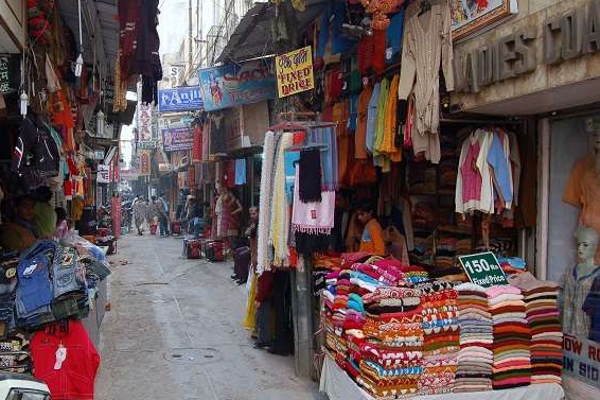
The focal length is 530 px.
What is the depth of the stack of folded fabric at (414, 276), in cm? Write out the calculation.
Edges: (403, 275), (428, 275)
Physical size ≈ 25.8 cm
Size in the image = 428 − 403 = 25 px
Depth = focal length × physical size ÷ size in the image = 530 × 25.8 ÷ 25 = 547.0 cm
